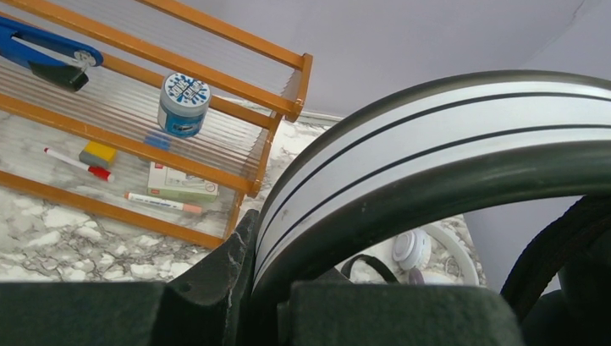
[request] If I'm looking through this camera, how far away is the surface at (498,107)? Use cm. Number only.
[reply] 7.0
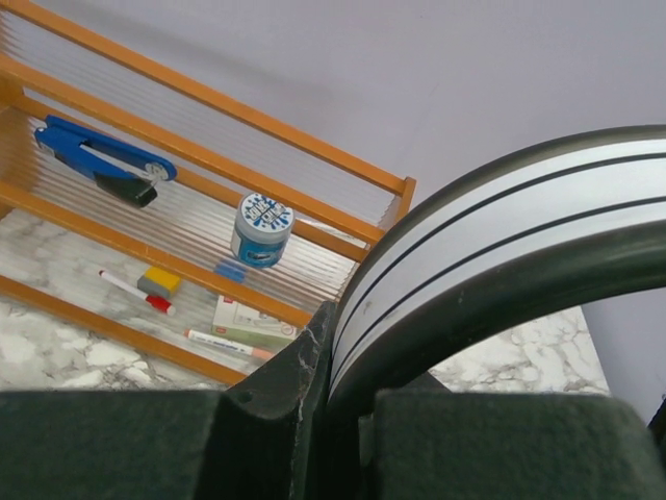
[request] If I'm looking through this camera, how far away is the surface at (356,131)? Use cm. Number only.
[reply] 66.4
